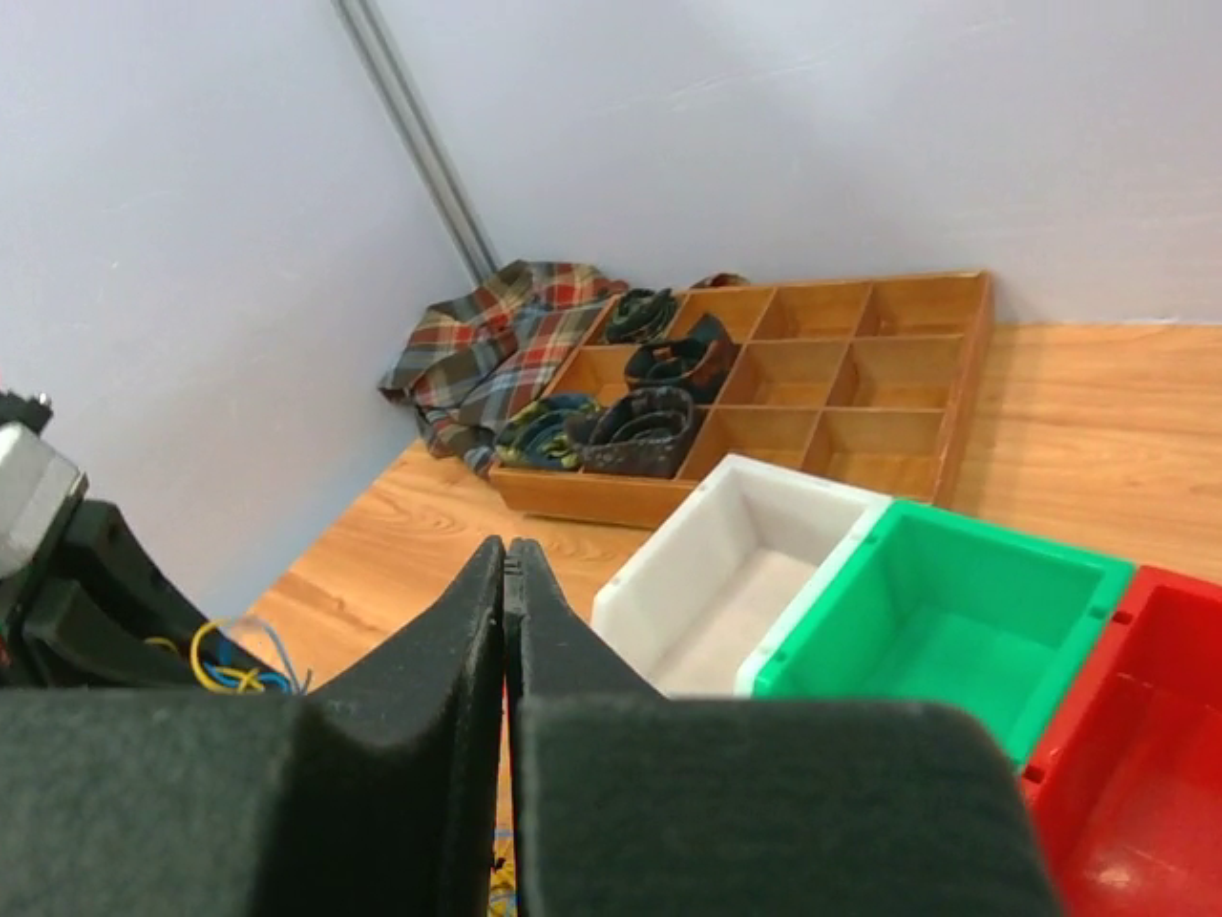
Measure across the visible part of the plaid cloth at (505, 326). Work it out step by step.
True size ~ 24.7 cm
Opposite edges: (422, 436), (554, 263)
Size in the image = sqrt((554 - 422)**2 + (436 - 263)**2) = 218 px
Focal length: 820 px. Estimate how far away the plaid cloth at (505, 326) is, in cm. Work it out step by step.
Depth = focal length * true size / size in the image = 820 * 24.7 / 218 = 92.9 cm
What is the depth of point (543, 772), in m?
0.03
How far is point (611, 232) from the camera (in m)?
0.86
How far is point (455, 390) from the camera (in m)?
0.87
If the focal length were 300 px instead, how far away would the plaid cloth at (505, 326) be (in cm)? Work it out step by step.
Depth = focal length * true size / size in the image = 300 * 24.7 / 218 = 34.0 cm
